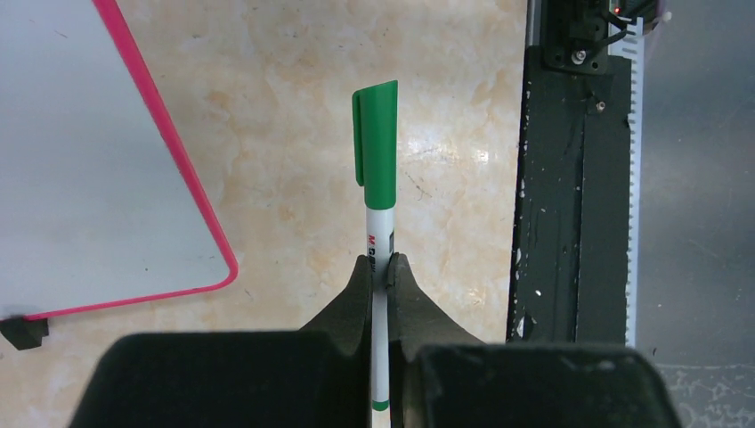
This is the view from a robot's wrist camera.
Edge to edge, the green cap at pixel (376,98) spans 0.5 inches.
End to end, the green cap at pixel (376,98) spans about 1.6 inches.
